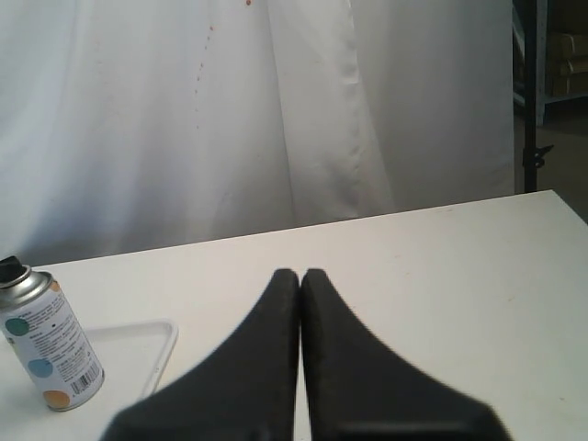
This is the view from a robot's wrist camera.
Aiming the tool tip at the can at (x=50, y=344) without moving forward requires 22 centimeters to the left and 19 centimeters down.
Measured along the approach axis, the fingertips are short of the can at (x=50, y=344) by 25 centimeters.
